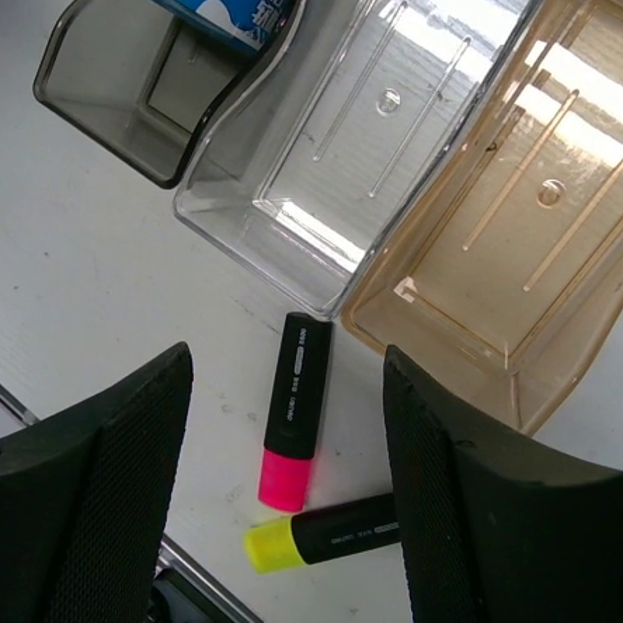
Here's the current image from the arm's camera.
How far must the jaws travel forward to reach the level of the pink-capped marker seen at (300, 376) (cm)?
6.0
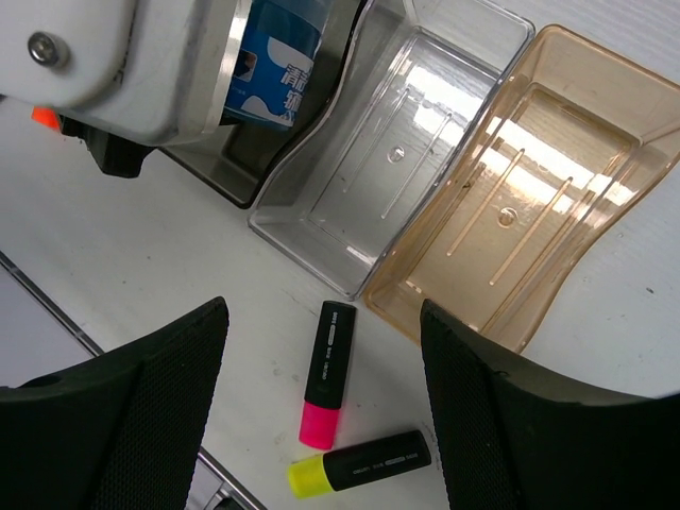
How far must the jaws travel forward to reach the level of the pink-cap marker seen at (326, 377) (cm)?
3.8
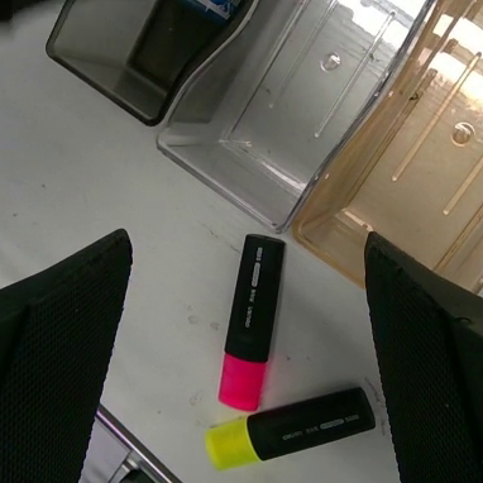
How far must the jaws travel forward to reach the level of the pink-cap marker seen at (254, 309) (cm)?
4.6
